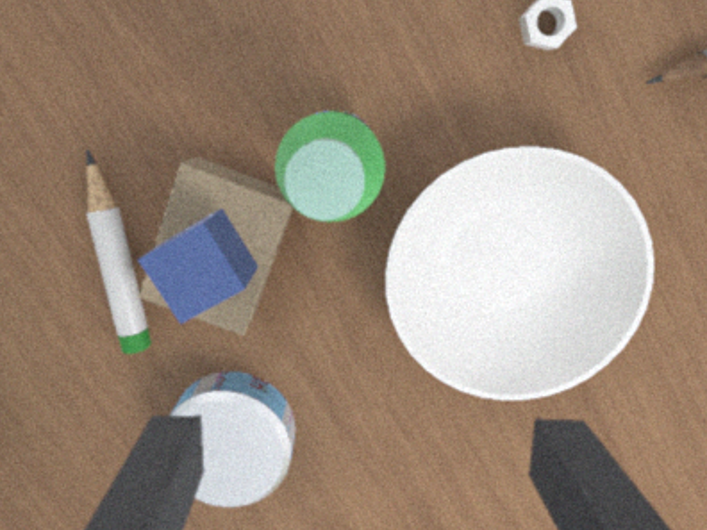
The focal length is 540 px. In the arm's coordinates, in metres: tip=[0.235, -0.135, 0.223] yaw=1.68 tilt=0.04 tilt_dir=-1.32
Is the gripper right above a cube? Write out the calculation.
Cube: at (200, 266)
Where the gripper would land: (360, 231)
Error right in the image ≈ -0.082 m
Error up in the image ≈ -0.002 m
Image right, in the arm's axes = (cos(yaw), sin(yaw)) = (cos(1.68), sin(1.68)) = (-0.109, 0.994)
Image up, in the arm's axes = (-sin(yaw), cos(yaw)) = (-0.994, -0.109)
Move = error right × image right + error up × image up = -0.082 × (-0.109, 0.994) + (-0.002) × (-0.994, -0.109) = (0.011, -0.081) m
Goal = tip + move = (0.235, -0.135) + (0.011, -0.081) = (0.246, -0.216) m
Distance to move = √(0.011² + (-0.081)²) = 0.082 m
Lined up (within 0.02 m)? 0.082 ≥ 0.02, so no
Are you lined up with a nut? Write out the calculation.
Nut: at (559, 13)
Where the gripper would land: (360, 231)
Error right in the image ≈ 0.111 m
Error up in the image ≈ 0.133 m
Image right, in the arm's axes = (cos(yaw), sin(yaw)) = (cos(1.68), sin(1.68)) = (-0.109, 0.994)
Image up, in the arm's axes = (-sin(yaw), cos(yaw)) = (-0.994, -0.109)
Move = error right × image right + error up × image up = 0.111 × (-0.109, 0.994) + 0.133 × (-0.994, -0.109) = (-0.144, 0.096) m
Goal = tip + move = (0.235, -0.135) + (-0.144, 0.096) = (0.091, -0.039) m
Distance to move = √((-0.144)² + 0.096²) = 0.173 m
Lined up (within 0.02 m)? 0.173 ≥ 0.02, so no
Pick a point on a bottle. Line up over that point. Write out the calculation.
Bottle: at (329, 166)
Where the gripper would land: (360, 231)
Error right in the image ≈ -0.014 m
Error up in the image ≈ 0.057 m
Image right, in the arm's axes = (cos(yaw), sin(yaw)) = (cos(1.68), sin(1.68)) = (-0.109, 0.994)
Image up, in the arm's axes = (-sin(yaw), cos(yaw)) = (-0.994, -0.109)
Move = error right × image right + error up × image up = -0.014 × (-0.109, 0.994) + 0.057 × (-0.994, -0.109) = (-0.055, -0.020) m
Goal = tip + move = (0.235, -0.135) + (-0.055, -0.020) = (0.180, -0.155) m
Distance to move = √((-0.055)² + (-0.020)²) = 0.059 m
Lined up to begin with (within 0.02 m)? 0.059 ≥ 0.02, so no
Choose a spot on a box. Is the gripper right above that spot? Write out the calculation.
Box: at (247, 215)
Where the gripper would land: (360, 231)
Error right in the image ≈ -0.066 m
Error up in the image ≈ 0.017 m
Image right, in the arm's axes = (cos(yaw), sin(yaw)) = (cos(1.68), sin(1.68)) = (-0.109, 0.994)
Image up, in the arm's axes = (-sin(yaw), cos(yaw)) = (-0.994, -0.109)
Move = error right × image right + error up × image up = -0.066 × (-0.109, 0.994) + 0.017 × (-0.994, -0.109) = (-0.010, -0.067) m
Goal = tip + move = (0.235, -0.135) + (-0.010, -0.067) = (0.225, -0.202) m
Distance to move = √((-0.010)² + (-0.067)²) = 0.068 m
Lined up (within 0.02 m)? 0.068 ≥ 0.02, so no
